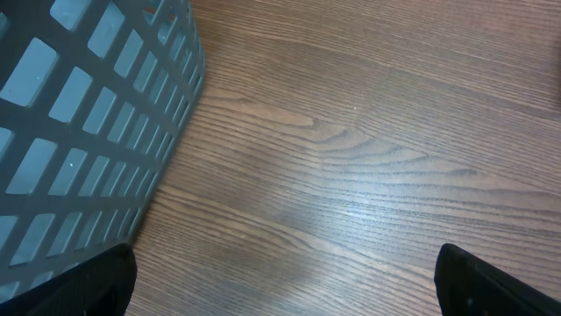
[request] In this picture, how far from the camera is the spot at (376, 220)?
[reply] Roughly 0.302m.
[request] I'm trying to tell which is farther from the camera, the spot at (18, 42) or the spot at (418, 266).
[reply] The spot at (418, 266).
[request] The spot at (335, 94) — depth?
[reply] Roughly 0.328m.
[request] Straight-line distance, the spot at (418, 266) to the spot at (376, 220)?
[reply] Roughly 0.062m.
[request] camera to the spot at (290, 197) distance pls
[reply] Roughly 0.307m.
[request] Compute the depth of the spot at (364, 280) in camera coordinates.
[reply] Roughly 0.291m.
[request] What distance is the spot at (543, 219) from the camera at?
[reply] Roughly 0.299m.
